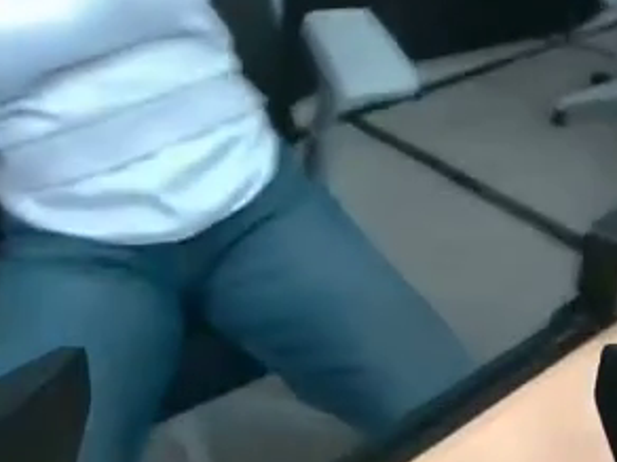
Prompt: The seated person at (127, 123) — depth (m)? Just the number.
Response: 0.554

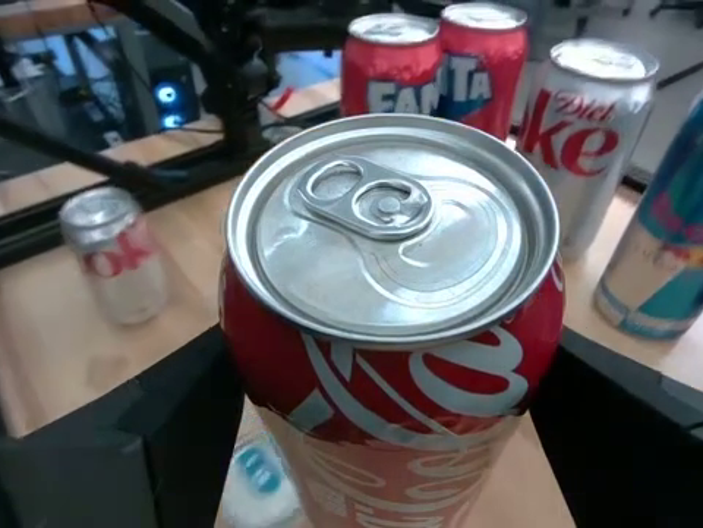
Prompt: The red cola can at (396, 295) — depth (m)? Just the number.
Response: 0.074

